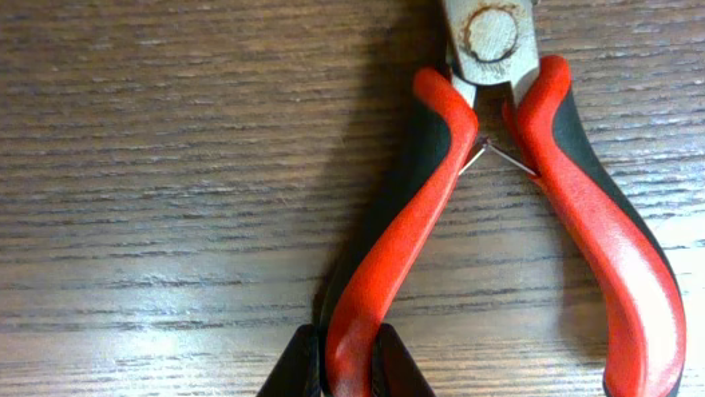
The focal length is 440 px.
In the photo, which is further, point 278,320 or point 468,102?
point 278,320

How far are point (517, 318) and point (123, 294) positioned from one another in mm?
89

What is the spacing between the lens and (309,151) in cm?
8.5

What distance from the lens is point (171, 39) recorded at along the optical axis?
7.7 cm

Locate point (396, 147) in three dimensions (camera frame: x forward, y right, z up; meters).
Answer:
(0.083, 0.008, 0.010)

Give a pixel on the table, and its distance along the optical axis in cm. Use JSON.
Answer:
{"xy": [123, 153], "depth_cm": 8.6}

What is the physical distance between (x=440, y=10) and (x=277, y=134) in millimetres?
37

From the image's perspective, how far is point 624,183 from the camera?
0.280 feet

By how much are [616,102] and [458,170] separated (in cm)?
3.3

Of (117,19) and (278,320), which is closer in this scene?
(117,19)

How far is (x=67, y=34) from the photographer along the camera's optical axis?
0.253 feet

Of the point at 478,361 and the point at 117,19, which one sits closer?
the point at 117,19

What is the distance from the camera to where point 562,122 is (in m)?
0.074

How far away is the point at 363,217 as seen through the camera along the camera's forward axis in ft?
0.292

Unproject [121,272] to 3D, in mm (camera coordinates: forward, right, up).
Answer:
(96, -51, -16)

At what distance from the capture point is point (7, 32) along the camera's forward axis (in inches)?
3.04

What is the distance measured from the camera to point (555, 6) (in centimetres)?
7.4
